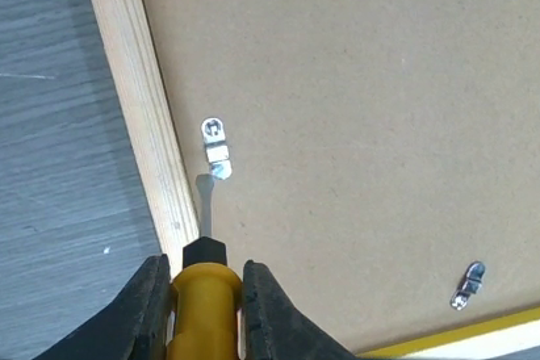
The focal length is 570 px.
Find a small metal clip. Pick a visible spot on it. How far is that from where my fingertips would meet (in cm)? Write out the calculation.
Where the fingertips would meet: pixel (203, 273), depth ≈ 14.9 cm
Small metal clip: pixel (469, 285), depth ≈ 24.5 cm
Ahead = object depth - fingertip depth = 24.5 - 14.9 = 9.6 cm
Right of the fingertips ≈ 11.4 cm
Down from the fingertips ≈ 1.7 cm
Distance = √(ahead² + right² + down²) = √(9.6² + 11.4² + 1.7²) = 15.0 cm
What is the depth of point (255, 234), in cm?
22.5
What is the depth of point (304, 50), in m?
0.200
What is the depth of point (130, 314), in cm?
10.3
